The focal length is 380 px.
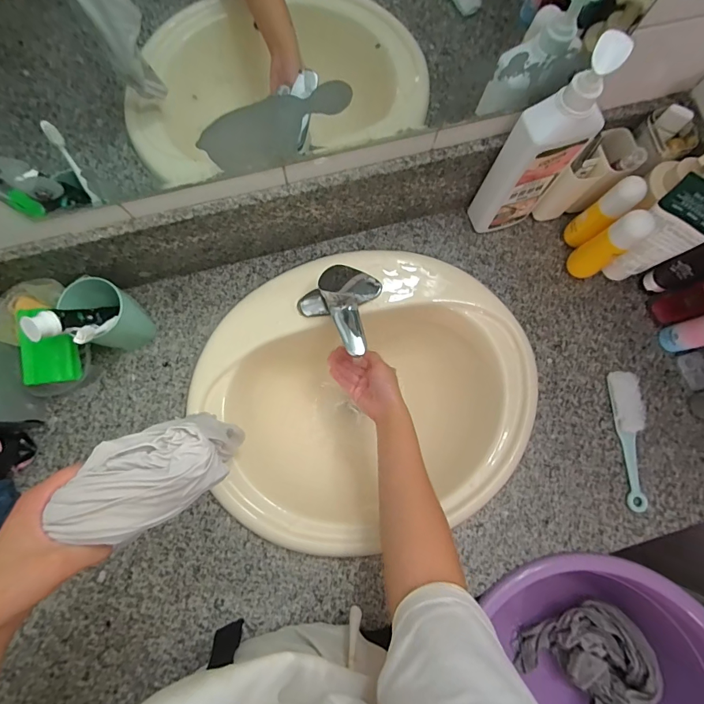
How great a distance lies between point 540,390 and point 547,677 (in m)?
0.524

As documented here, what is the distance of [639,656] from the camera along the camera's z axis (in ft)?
1.924

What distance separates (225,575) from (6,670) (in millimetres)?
307

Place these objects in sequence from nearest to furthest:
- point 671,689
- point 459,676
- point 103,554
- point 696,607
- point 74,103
point 459,676, point 103,554, point 696,607, point 671,689, point 74,103

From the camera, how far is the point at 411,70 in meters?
0.690

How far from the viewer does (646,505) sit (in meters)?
0.570

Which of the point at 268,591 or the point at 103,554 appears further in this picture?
the point at 268,591

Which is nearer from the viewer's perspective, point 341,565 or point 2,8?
point 341,565

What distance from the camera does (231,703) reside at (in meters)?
0.313

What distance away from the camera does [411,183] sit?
1.815 ft

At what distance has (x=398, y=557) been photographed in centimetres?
41.4

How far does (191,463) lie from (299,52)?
70.7cm

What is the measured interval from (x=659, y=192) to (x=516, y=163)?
21.6 centimetres

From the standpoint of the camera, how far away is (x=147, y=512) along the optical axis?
291 millimetres

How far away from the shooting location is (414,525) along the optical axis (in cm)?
43.3

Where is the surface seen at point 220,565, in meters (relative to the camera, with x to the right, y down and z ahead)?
(-0.189, 0.308, 0.549)

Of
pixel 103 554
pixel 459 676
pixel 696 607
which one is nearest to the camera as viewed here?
pixel 459 676

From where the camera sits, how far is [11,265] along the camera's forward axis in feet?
1.601

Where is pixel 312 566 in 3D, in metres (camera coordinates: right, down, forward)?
(-0.057, 0.310, 0.549)

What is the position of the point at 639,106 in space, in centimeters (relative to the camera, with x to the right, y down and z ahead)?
(41.3, -35.3, 54.8)

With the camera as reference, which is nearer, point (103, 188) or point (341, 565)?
point (341, 565)

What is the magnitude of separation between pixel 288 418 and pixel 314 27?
0.681m

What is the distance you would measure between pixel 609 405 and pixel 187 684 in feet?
2.110
